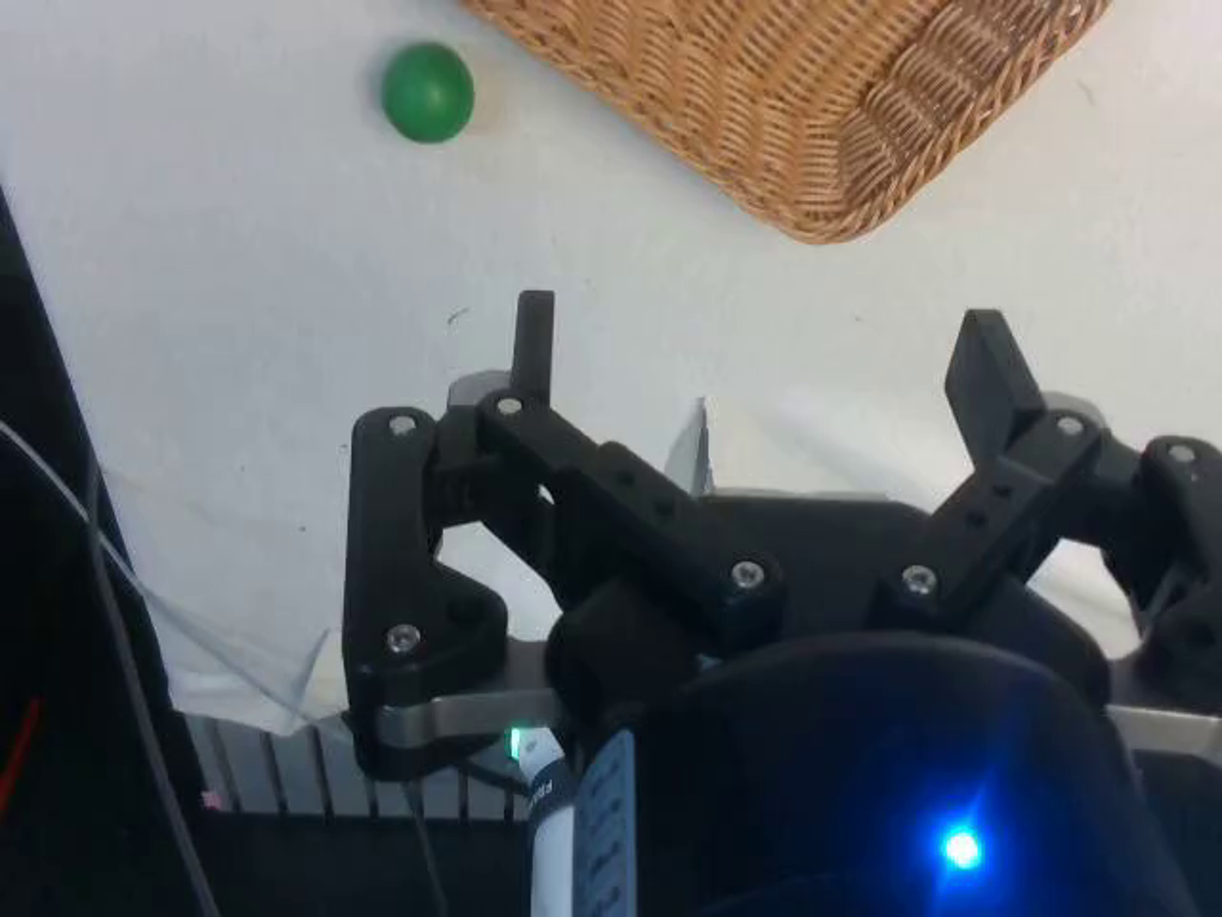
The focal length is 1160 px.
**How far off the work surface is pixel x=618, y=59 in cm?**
5.2 cm.

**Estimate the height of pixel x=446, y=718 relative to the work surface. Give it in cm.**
45.0 cm.

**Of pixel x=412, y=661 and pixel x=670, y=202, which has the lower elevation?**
Pixel x=670, y=202.

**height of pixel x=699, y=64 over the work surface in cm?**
2.6 cm.

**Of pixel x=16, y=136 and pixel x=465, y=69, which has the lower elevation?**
Pixel x=16, y=136.

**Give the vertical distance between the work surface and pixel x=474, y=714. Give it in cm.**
45.0 cm.

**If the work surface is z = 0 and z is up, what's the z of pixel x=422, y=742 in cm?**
45.2 cm.

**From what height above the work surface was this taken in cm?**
53.2 cm.

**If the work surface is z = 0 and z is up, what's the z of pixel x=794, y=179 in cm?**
4.6 cm.

